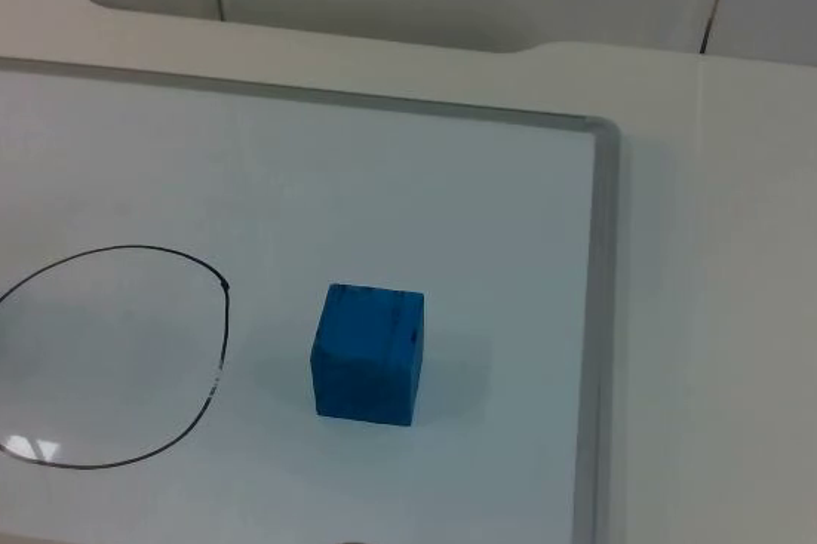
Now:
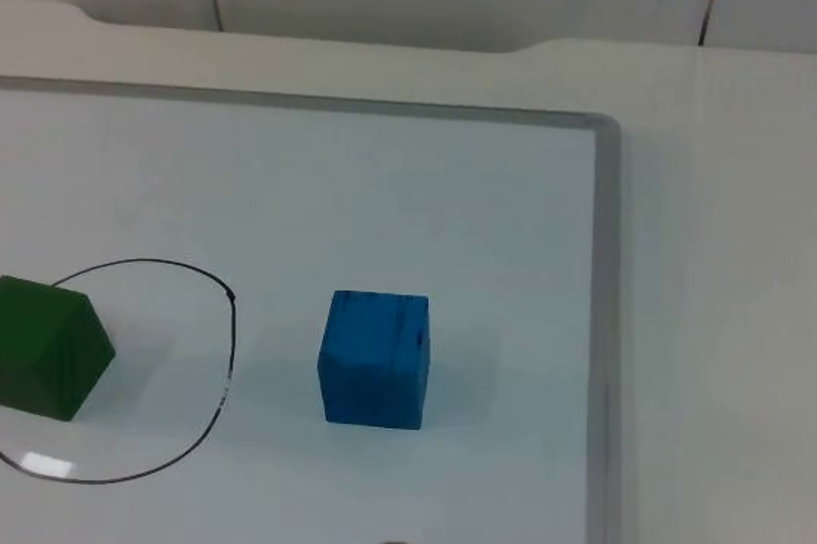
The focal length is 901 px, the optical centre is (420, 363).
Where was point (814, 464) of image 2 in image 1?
[802, 474]
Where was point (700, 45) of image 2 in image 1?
[702, 53]
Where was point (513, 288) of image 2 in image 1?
[508, 288]
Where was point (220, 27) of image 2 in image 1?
[221, 17]
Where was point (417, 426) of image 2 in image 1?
[408, 422]
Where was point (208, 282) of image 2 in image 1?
[202, 271]
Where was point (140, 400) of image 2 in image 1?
[129, 387]
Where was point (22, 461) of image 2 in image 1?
[8, 444]
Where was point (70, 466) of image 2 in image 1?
[54, 450]
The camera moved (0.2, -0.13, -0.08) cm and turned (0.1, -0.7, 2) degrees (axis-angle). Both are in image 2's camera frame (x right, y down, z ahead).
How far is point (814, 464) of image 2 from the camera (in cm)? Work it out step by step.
Same point in image 1: (802, 474)
Lens distortion: small
Without the rotation = (802, 474) rotated by (-0.1, 0.7, -2) degrees = (819, 463)
Disparity in x = 819 − 814 = 5 px, too small to triangulate
Estimated depth ≈ 45.7 cm
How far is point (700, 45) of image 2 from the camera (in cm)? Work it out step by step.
Same point in image 1: (702, 53)
Lens distortion: small
Without the rotation = (702, 53) rotated by (-0.1, 0.7, -2) degrees = (703, 44)
Disparity in x = 703 − 700 = 3 px, too small to triangulate
Estimated depth ≈ 71.1 cm
